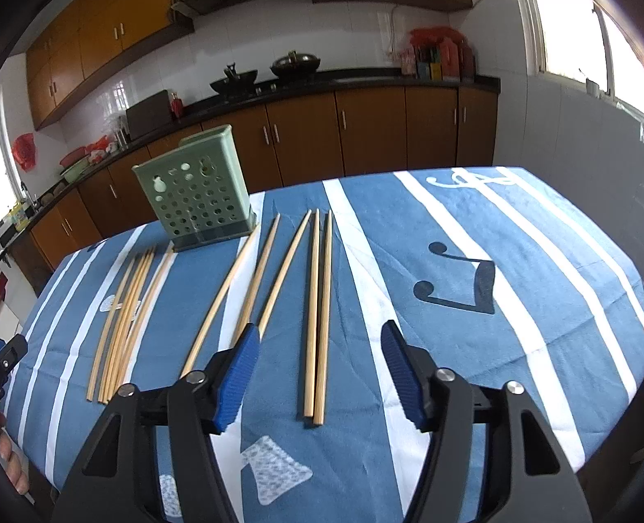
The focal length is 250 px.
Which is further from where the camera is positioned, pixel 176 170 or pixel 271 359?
pixel 176 170

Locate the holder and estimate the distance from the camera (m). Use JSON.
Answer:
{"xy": [199, 201], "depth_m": 0.289}

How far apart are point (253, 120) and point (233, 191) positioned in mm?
1164

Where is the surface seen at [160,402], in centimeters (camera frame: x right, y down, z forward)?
(-5.6, 4.8, 6.4)

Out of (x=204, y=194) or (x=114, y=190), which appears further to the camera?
(x=114, y=190)

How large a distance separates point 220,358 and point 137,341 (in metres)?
0.213

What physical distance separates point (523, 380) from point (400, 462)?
4.57 inches

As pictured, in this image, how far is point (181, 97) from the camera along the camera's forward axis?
1416 millimetres

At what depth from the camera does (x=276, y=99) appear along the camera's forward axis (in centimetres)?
114.1

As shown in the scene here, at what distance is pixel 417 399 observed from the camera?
69 mm

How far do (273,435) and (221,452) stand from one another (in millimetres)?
43

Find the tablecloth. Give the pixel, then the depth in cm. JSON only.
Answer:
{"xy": [505, 263], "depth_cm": 23.2}

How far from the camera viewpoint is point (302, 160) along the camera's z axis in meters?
1.397

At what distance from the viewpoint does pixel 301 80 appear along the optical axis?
128.9cm

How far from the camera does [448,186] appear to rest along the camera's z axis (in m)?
0.380

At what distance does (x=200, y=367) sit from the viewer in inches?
7.45

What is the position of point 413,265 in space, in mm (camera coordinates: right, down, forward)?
(95, 4, 251)

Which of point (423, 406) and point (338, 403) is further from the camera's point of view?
point (338, 403)

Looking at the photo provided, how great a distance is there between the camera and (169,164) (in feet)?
0.803
